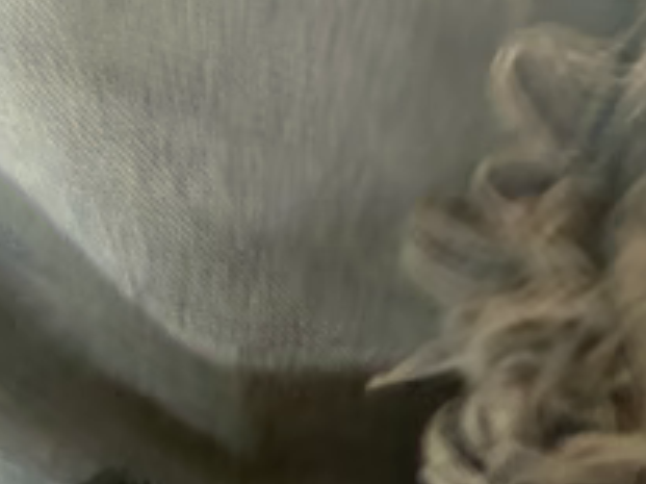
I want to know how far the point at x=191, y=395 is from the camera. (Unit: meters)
0.153 m from the camera.
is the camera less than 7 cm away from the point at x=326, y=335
No
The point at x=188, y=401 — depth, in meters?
Depth: 0.153 m.
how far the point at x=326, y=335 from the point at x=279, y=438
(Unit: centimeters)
My estimate is 1.7 cm.
